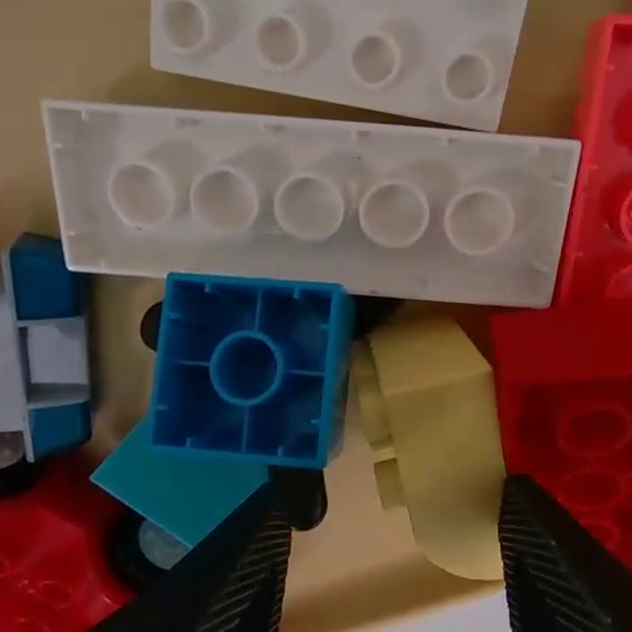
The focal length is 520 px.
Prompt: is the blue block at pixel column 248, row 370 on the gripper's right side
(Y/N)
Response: N

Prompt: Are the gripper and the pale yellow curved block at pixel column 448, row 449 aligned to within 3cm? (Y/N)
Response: Y

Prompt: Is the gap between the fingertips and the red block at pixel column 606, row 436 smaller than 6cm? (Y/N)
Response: Y

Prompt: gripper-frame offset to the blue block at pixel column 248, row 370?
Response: 2.6cm left, then 2.4cm up, then 0.8cm forward

